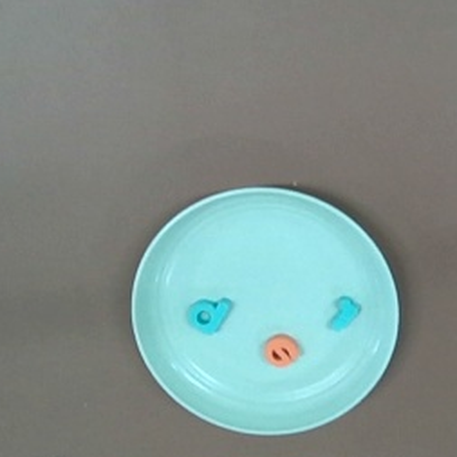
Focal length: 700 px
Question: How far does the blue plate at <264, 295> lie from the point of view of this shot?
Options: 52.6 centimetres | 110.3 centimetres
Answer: 52.6 centimetres

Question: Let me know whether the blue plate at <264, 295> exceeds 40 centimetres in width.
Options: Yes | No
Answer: No

